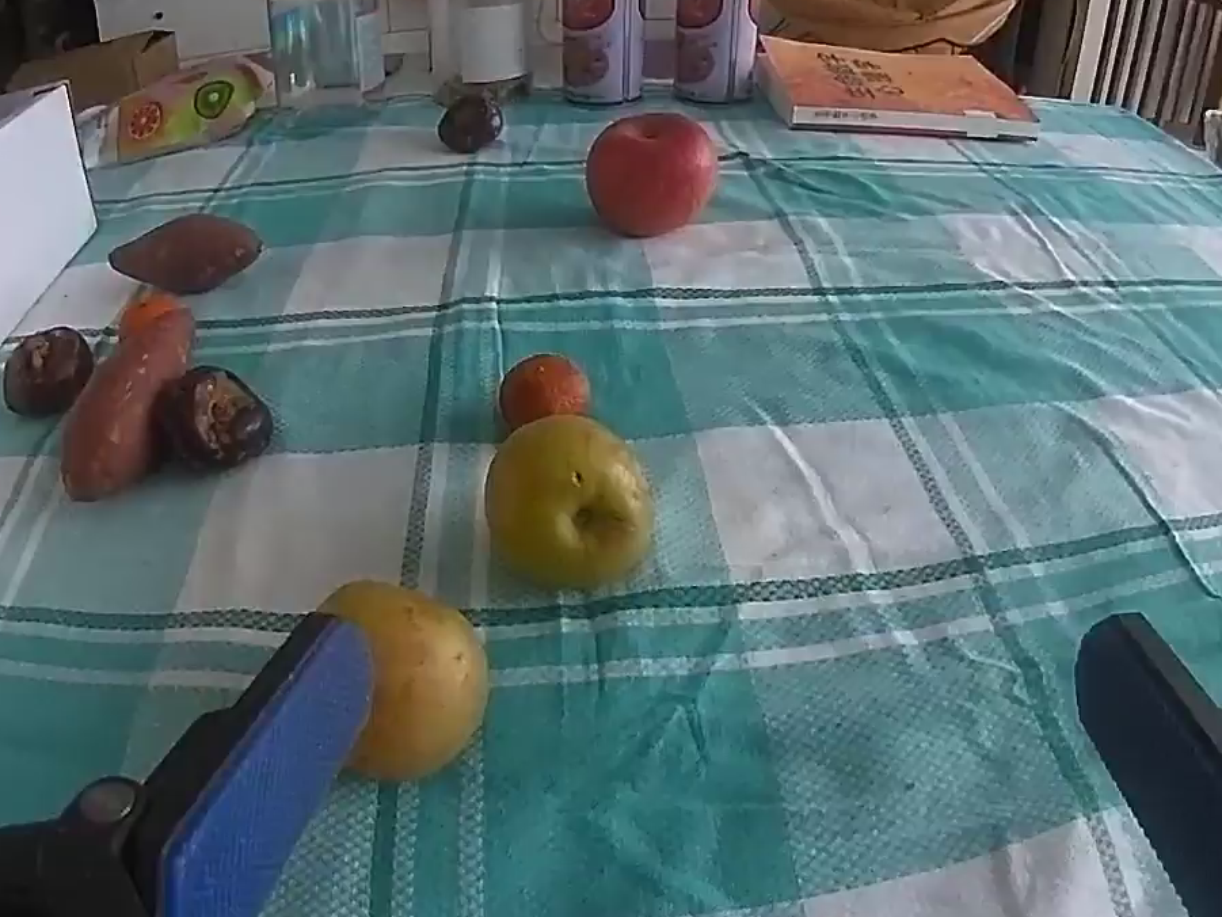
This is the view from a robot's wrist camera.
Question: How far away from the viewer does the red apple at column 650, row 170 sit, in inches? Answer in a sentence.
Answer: The camera is separated from the red apple at column 650, row 170 by 15.9 in.

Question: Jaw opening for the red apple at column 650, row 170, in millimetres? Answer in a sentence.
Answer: The span of the red apple at column 650, row 170 from edge to edge is 66 mm.

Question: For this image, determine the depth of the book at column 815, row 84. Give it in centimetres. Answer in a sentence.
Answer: From the viewpoint of this photo, the book at column 815, row 84 is 60.2 cm away.

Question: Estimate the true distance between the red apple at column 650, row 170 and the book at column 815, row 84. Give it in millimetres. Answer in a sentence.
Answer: Measured in 3D, the distance from the red apple at column 650, row 170 to the book at column 815, row 84 is 254 mm.

